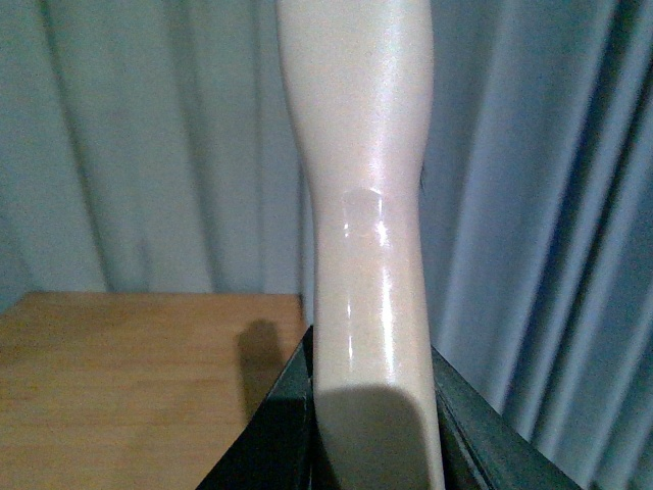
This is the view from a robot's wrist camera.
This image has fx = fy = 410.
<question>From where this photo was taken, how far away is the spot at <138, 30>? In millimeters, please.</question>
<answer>520 mm.</answer>
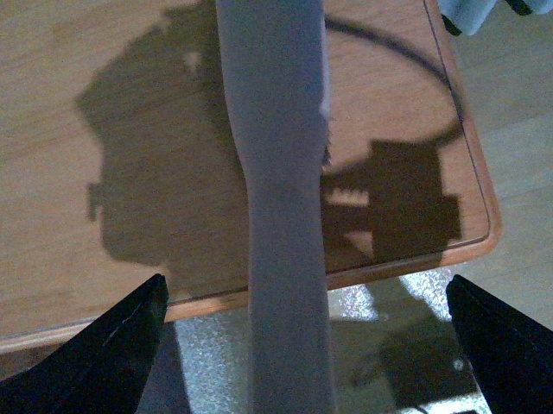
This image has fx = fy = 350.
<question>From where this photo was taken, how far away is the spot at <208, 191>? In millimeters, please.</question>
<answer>176 mm.</answer>
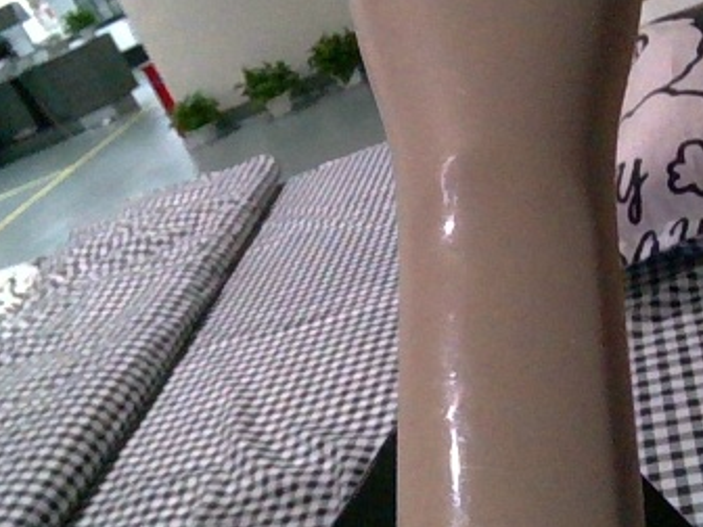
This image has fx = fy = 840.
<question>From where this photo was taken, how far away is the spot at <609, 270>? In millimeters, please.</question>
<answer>79 mm.</answer>
